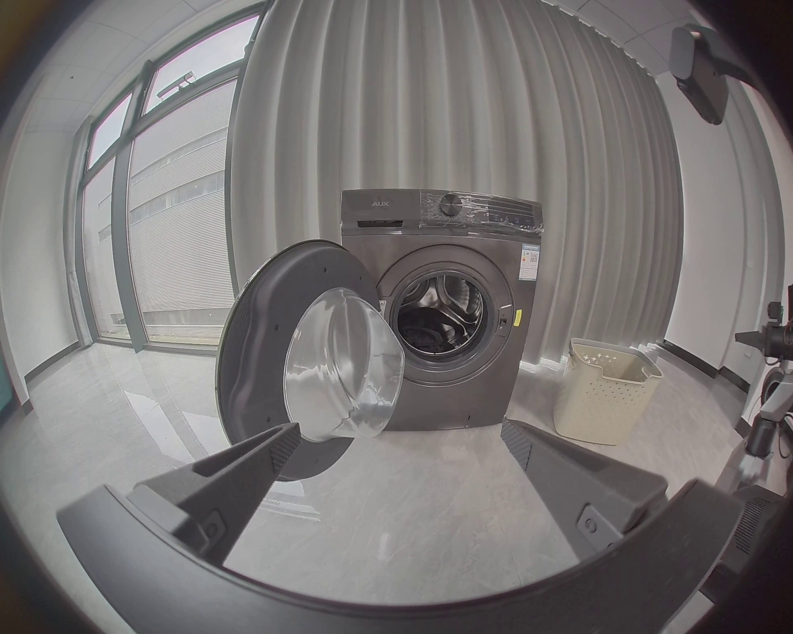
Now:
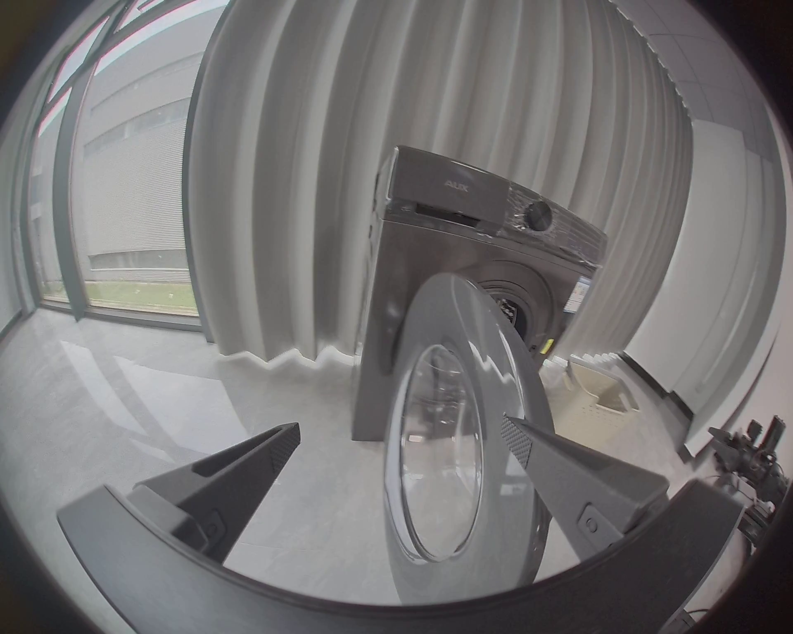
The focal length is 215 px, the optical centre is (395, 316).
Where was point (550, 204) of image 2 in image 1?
[460, 194]
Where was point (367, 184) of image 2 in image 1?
hidden
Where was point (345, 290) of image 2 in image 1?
hidden
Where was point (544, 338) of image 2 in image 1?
[512, 310]
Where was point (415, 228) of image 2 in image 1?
[361, 237]
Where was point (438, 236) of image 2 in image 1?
[377, 238]
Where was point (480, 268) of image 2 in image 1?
[417, 255]
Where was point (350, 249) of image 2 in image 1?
hidden
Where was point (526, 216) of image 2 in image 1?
[440, 208]
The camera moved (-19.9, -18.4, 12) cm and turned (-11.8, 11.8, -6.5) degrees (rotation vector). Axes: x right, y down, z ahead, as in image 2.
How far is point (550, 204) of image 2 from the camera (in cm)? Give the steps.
In image 1: (460, 194)
Lens distortion: too large to triangulate
Depth by eye ≈ 35.0 cm
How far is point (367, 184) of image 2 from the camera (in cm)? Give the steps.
In image 1: hidden, so can't triangulate
Depth by eye ≈ 65.4 cm
